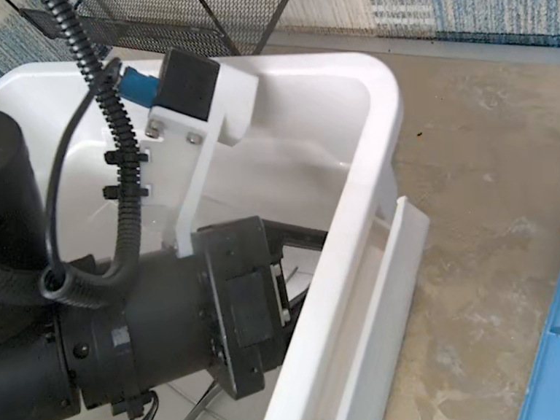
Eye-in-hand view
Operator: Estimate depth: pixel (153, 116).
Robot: Maybe 22.4 cm.
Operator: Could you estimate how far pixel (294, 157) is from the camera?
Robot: Depth: 30.7 cm.
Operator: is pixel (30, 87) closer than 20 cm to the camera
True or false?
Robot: false
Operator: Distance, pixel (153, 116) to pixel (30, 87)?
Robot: About 22.8 cm, straight-line.
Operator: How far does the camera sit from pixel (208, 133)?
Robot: Somewhere near 23.2 cm.
